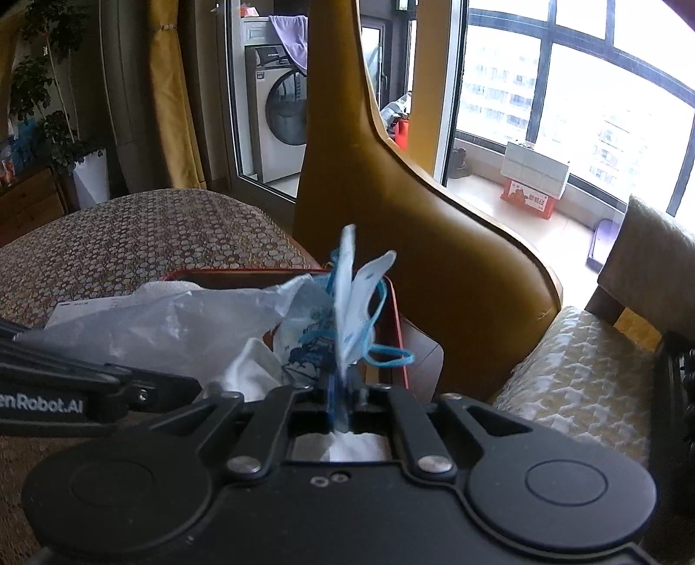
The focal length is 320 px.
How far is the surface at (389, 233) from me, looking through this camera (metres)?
0.575 metres
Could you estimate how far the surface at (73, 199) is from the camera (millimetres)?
1251 millimetres
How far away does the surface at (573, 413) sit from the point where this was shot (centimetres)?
25.8 centimetres
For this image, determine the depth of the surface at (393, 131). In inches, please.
82.3 inches
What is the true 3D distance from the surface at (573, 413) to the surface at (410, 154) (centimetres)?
71.0 centimetres
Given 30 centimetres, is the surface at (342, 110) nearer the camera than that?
Nope
